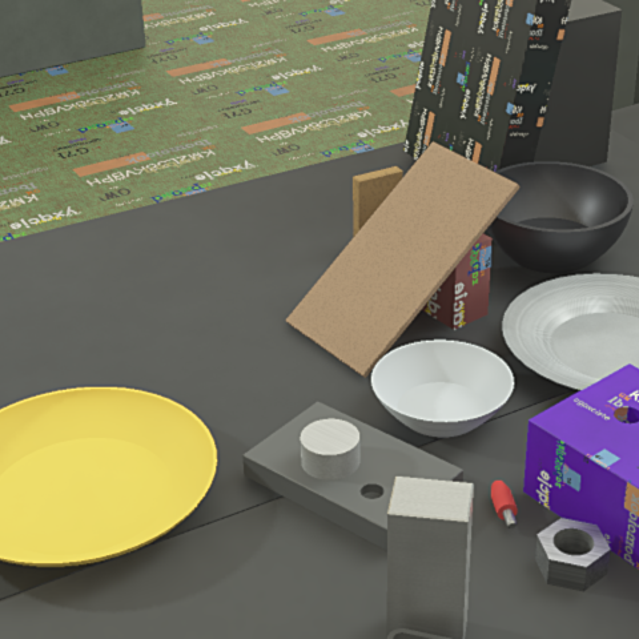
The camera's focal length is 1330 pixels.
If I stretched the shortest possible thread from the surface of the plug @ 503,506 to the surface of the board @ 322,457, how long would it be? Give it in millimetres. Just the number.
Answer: 16
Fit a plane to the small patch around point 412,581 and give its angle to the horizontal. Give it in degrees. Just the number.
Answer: 90
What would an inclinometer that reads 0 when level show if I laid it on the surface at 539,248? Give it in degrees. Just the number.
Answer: 71
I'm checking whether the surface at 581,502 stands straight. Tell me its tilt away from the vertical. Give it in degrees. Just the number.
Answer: 0
